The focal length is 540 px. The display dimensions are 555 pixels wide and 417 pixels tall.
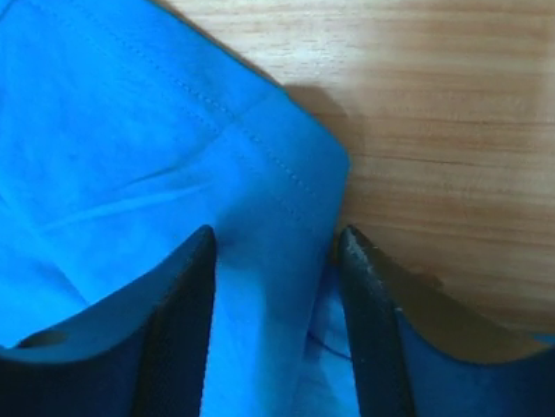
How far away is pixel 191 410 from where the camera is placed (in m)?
0.109

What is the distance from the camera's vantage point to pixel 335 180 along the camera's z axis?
13.8 cm

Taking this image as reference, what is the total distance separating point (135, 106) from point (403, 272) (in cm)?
8.6

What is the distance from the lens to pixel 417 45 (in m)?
0.122

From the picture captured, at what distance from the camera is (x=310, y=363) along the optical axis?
0.159 m

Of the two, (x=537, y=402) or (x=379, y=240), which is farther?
(x=379, y=240)

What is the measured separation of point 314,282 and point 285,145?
0.122 ft

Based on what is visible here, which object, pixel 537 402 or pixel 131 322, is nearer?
pixel 537 402

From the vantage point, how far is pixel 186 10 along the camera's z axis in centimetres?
14.1

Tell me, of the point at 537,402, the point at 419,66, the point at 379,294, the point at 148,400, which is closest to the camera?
the point at 537,402

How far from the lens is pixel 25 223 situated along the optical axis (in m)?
0.173

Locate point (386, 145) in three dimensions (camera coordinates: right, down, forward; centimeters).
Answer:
(2.8, -1.6, 13.6)

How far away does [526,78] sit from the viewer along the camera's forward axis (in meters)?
0.117

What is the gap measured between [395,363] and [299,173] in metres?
0.071

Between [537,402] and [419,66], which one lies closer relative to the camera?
[537,402]

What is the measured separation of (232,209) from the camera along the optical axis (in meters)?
0.146

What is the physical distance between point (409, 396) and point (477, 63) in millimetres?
80

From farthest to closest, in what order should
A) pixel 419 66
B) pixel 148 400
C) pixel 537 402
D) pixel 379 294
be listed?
pixel 419 66 > pixel 379 294 > pixel 148 400 > pixel 537 402

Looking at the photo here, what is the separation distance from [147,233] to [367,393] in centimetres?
8.2

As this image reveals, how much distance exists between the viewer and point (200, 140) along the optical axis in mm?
145

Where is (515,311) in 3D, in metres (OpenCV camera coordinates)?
(0.063, 0.027, 0.144)

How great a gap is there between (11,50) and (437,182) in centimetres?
12.8

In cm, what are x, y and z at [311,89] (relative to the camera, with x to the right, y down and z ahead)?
(0.9, -3.1, 13.7)
